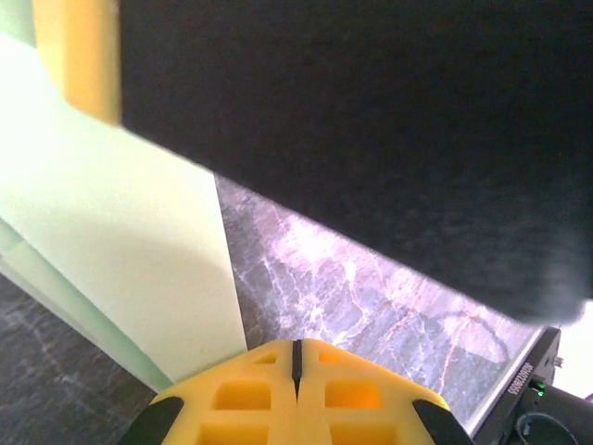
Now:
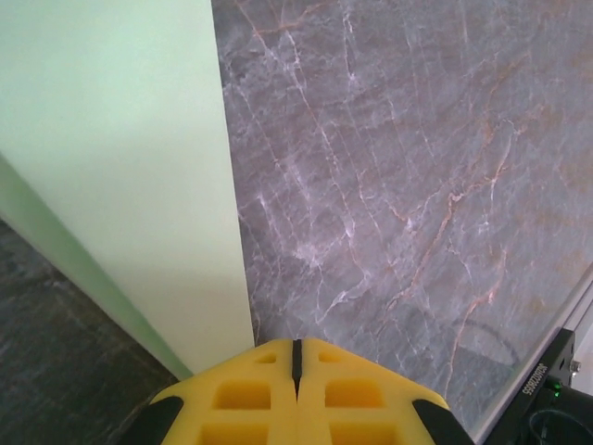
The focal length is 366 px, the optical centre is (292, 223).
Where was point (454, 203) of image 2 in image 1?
hidden
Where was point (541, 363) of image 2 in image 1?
[527, 363]
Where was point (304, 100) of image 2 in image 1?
hidden
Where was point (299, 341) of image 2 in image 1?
on the gripper
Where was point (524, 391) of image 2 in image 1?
[510, 391]
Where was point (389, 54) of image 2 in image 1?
hidden
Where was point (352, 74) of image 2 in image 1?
hidden
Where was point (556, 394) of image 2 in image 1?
[540, 393]
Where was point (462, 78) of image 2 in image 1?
hidden
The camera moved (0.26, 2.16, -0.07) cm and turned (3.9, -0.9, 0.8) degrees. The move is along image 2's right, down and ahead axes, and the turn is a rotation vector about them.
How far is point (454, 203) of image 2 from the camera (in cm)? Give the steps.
In image 1: hidden, so can't triangulate
Depth by eye ≈ 16.3 cm
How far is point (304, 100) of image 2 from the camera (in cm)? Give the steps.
In image 1: hidden, so can't triangulate
Depth by eye ≈ 9.7 cm
